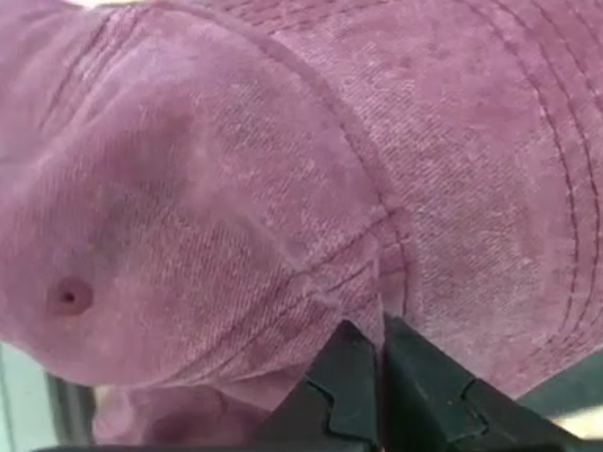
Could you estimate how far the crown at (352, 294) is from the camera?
0.098 meters
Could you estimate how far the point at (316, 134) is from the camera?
0.098 meters
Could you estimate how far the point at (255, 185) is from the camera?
0.098 meters
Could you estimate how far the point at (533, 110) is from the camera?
0.106 meters
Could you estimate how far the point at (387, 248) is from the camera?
0.099 meters
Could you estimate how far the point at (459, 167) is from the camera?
0.102 meters
